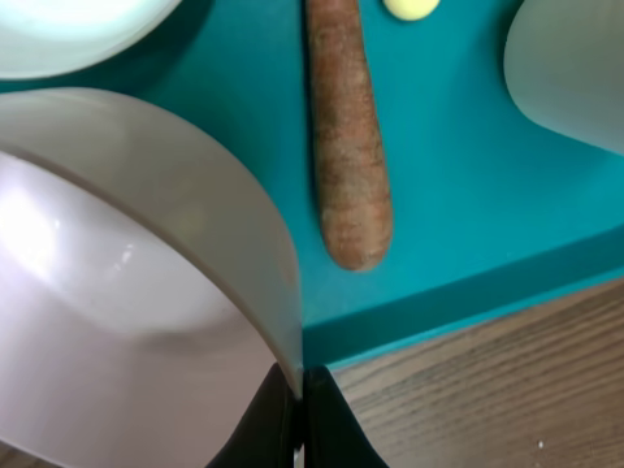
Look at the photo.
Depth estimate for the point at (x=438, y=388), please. 21.3 cm.
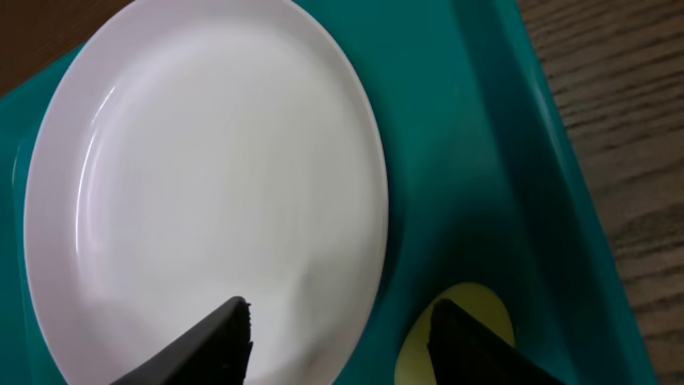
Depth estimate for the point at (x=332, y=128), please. 12.8 cm.
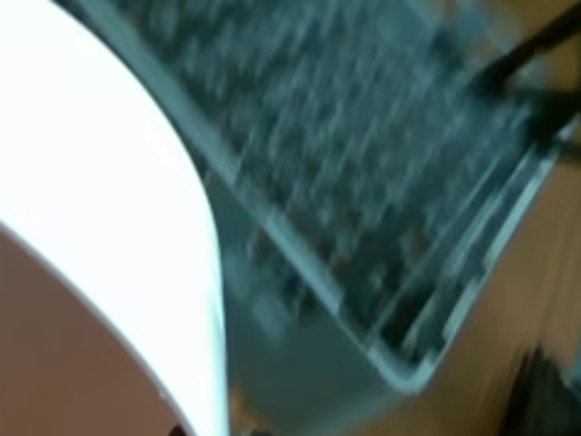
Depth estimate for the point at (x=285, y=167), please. 62.1 cm.
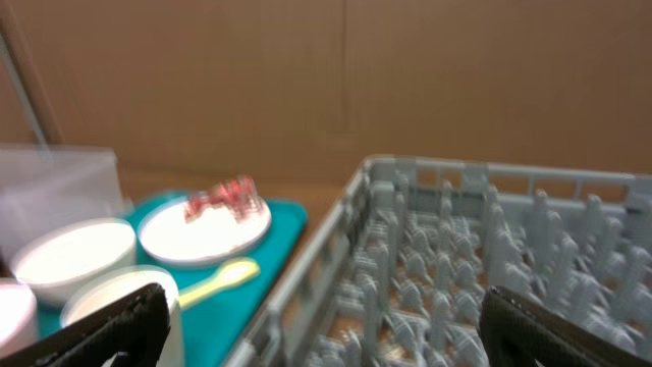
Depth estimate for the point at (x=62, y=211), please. 46.8 cm.
